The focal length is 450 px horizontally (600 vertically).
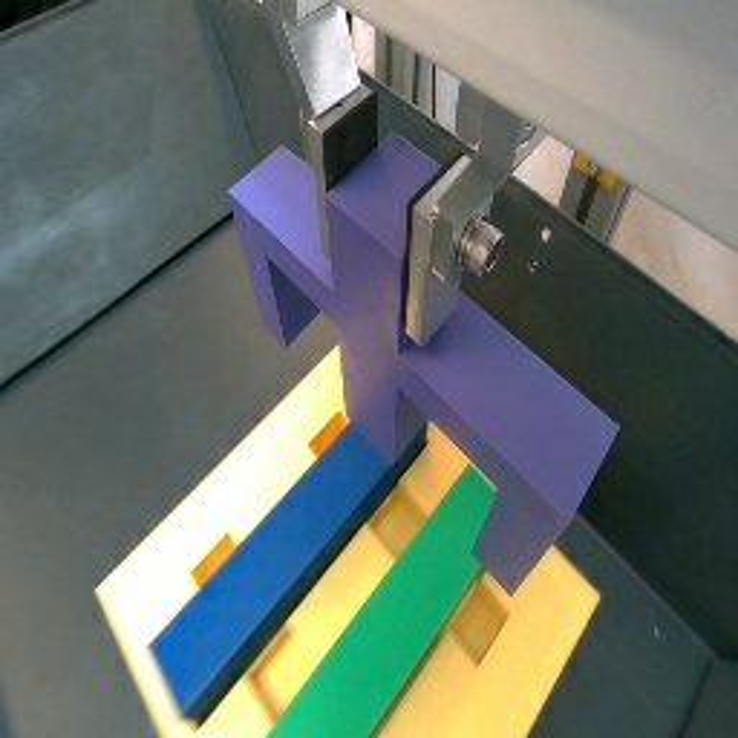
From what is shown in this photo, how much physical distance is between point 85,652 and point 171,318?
0.238 m

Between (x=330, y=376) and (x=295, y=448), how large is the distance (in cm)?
5.4

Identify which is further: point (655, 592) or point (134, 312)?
point (134, 312)

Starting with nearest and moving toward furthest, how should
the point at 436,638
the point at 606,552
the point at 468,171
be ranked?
the point at 468,171 → the point at 436,638 → the point at 606,552

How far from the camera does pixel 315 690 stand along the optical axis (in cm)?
23.9

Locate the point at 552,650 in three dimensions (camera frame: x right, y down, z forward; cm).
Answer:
(11.6, 12.8, 27.0)

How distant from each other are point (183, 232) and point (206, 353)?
126mm

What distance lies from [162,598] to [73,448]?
18.0cm

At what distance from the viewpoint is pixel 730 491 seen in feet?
0.900

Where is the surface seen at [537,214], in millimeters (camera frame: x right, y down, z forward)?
(122, -80, 309)

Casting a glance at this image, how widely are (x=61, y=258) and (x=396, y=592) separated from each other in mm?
412

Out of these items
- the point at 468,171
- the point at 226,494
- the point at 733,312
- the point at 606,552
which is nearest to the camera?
the point at 468,171

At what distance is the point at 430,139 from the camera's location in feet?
1.149

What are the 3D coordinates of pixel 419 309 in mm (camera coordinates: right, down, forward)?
(18, -13, 135)

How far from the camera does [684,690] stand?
0.307 metres

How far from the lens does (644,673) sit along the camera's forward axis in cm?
31.1

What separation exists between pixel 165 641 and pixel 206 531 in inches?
2.52

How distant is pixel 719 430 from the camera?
0.877ft

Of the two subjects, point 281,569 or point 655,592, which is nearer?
point 281,569

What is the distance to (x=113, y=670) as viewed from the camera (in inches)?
12.57

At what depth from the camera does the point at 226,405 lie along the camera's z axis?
1.361 ft

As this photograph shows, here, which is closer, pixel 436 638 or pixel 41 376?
pixel 436 638

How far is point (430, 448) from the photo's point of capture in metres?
0.333
